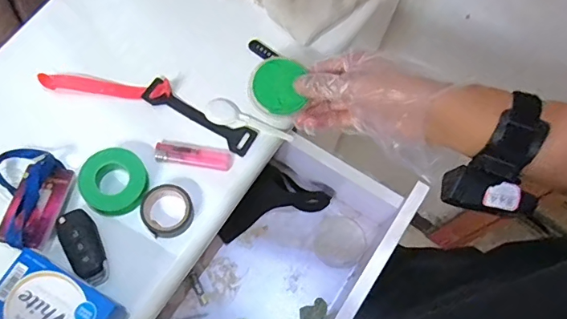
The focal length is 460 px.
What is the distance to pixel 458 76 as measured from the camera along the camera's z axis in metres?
0.891

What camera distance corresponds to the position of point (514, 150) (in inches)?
15.12

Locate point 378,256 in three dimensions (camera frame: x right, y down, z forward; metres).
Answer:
(0.102, 0.106, 0.494)

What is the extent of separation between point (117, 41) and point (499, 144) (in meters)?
0.435

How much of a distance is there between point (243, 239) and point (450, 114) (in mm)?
297

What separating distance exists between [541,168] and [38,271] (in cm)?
42.3

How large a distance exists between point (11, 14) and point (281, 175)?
3.653ft

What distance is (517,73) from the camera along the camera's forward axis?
832 millimetres

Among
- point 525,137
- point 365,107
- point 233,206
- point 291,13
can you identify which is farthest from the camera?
point 291,13

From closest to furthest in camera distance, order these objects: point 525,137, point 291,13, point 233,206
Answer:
point 525,137 → point 233,206 → point 291,13

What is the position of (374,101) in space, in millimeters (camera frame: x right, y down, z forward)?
(79, -50, 412)

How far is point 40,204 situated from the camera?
17.01 inches

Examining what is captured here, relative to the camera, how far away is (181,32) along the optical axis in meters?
0.578

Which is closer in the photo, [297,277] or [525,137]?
[525,137]

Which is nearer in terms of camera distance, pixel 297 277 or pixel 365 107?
pixel 365 107

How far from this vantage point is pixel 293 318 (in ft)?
1.767

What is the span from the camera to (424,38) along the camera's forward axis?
2.877 feet

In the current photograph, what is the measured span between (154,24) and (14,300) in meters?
0.361

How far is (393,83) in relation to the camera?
1.335 feet

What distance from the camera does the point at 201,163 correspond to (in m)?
0.475

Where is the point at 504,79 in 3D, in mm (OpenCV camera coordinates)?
(388, -138, 851)

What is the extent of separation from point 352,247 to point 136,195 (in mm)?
278

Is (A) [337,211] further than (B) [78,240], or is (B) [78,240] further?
(A) [337,211]
